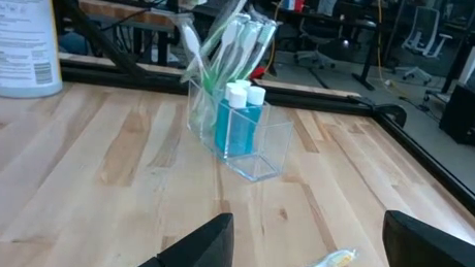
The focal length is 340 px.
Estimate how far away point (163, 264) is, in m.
0.071
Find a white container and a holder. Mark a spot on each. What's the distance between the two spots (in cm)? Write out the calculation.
White container: pixel (8, 15), depth ≈ 45.7 cm
Holder: pixel (245, 134), depth ≈ 46.5 cm
Gap across the image ≈ 36.3 cm
Depth gap = 46.5 - 45.7 = 0.8 cm
Straight-line distance = √(gap across the image² + depth gap²) = √(36.3² + 0.8²) = 36.3 cm
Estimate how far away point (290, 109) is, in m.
0.706
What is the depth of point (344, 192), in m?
0.455
